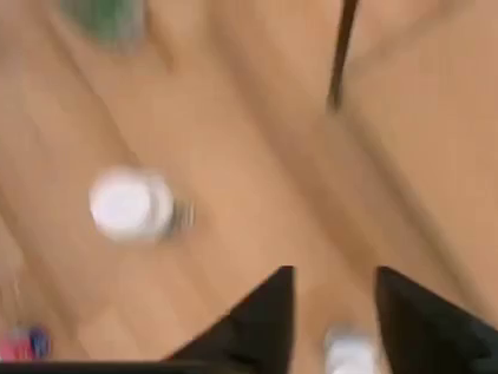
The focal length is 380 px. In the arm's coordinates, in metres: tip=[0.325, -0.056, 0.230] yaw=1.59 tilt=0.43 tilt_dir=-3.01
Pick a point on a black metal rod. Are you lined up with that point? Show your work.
Black metal rod: pixel (335, 70)
Going straight down, the gripper lands at: (327, 253)
Offset right in the picture ~ 0.007 m
Offset up in the picture ~ 0.148 m
Picture right, in the arm's axes = (cos(yaw), sin(yaw)) = (cos(1.59), sin(1.59)) = (-0.019, 1.000)
Picture up, in the arm's axes = (-sin(yaw), cos(yaw)) = (-1.000, -0.019)
Move = offset right * picture right + offset up * picture up = 0.007 * (-0.019, 1.000) + 0.148 * (-1.000, -0.019) = (-0.148, 0.004) m
Goal = tip + move = (0.325, -0.056) + (-0.148, 0.004) = (0.177, -0.052) m
Length of the move = sqrt((-0.148)**2 + 0.004**2) = 0.148 m
Lined up (within 0.02 m)? 0.148 >= 0.02, so no
